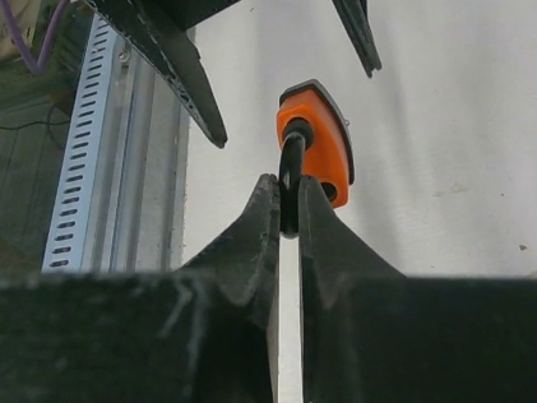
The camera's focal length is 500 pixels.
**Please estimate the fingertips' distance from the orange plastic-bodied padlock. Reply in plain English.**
Distance is 43 mm.

